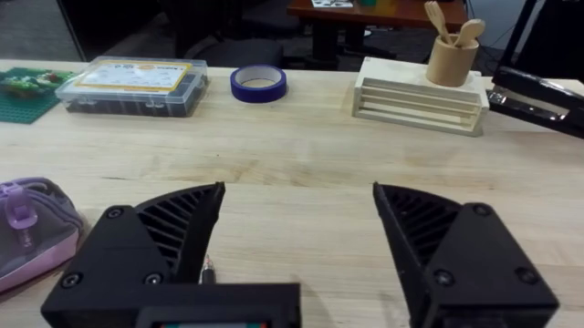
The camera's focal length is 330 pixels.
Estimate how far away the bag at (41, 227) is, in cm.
30.6
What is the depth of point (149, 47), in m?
2.855
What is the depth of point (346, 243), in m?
0.340
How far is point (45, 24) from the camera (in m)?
2.884
